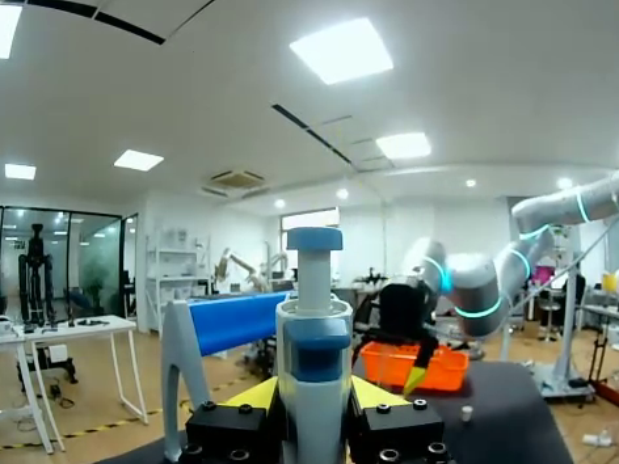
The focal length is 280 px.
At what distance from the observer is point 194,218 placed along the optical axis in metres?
5.10

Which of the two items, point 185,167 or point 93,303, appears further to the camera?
point 93,303

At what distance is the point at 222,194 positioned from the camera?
199.39 inches

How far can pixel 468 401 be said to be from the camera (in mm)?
481

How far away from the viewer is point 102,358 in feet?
8.17

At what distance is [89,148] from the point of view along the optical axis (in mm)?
2618

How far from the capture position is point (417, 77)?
6.532 feet

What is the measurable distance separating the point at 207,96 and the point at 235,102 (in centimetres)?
28.0

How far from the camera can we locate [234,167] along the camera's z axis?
397.1 centimetres

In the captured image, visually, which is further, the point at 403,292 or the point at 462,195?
the point at 462,195

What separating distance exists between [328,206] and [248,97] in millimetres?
3926

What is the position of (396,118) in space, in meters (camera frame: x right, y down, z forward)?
(0.907, -1.237, 2.705)

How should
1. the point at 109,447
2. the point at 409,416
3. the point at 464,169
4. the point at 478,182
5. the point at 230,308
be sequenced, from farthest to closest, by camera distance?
the point at 478,182, the point at 464,169, the point at 109,447, the point at 230,308, the point at 409,416

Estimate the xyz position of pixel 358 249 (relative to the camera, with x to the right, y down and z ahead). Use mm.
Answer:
(1028, 361, 5768)

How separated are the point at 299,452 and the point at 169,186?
17.025 ft

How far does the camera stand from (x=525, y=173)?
3.30 meters

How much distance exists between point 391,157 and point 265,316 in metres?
3.70

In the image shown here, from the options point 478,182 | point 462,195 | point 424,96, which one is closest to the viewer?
point 424,96

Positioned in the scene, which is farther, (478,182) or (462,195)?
(462,195)

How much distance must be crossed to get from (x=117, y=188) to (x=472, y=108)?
5.36m

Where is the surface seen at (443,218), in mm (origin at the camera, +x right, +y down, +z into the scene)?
(2607, -340, 5010)

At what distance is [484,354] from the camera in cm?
206.2

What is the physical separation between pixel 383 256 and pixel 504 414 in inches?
205.13
